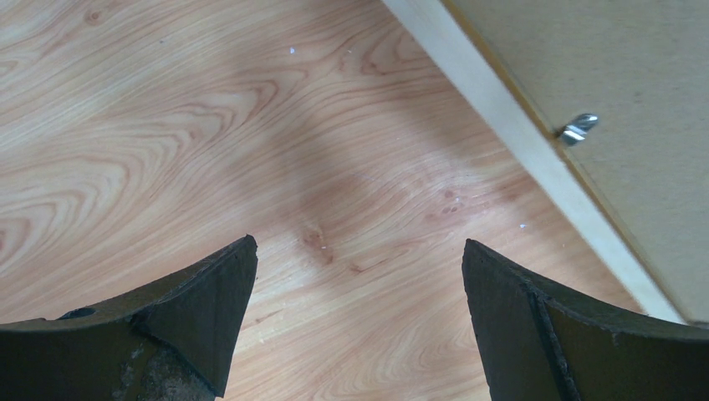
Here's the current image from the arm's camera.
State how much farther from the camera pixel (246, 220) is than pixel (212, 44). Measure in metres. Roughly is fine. 0.03 m more distance.
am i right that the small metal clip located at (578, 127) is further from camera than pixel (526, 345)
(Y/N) Y
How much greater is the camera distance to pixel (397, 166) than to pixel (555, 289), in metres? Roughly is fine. The gap is 0.13 m.
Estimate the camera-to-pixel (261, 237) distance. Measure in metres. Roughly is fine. Looks like 0.23 m.
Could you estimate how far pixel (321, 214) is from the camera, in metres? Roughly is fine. 0.23 m.
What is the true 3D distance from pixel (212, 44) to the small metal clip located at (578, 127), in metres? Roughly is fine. About 0.22 m.
